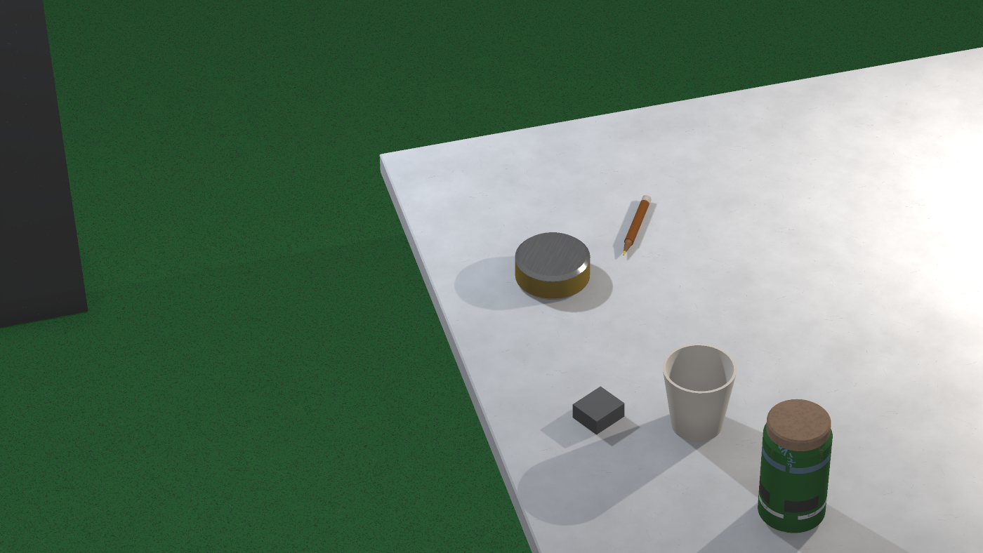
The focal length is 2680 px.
| farther of the surface at (x=603, y=105) and the can at pixel (x=552, y=265) | The surface at (x=603, y=105). |
| camera-to-surface at (x=896, y=212) distance | 10 ft. |
| distance from camera to the jar at pixel (x=795, y=466) | 9 ft. |
